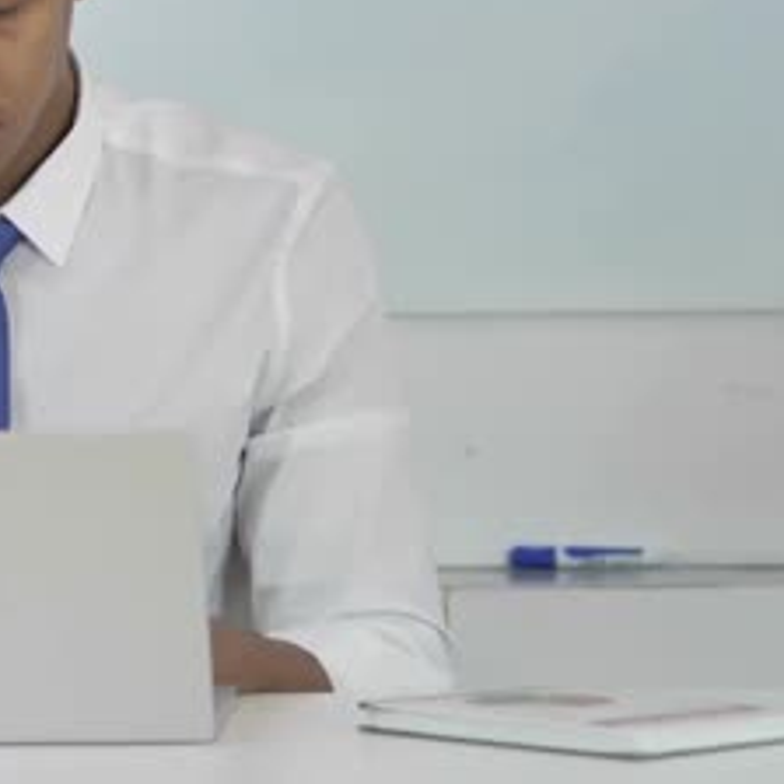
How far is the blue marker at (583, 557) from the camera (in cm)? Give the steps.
Edges: (506, 557), (643, 557)
Real size across the line of sight ≈ 14.8 cm
Size in pixels = 643 - 506 = 137 px
Focal length ≈ 3010 px
Distance = focal length * real size / size in pixels = 3010 * 14.8 / 137 = 325.2 cm
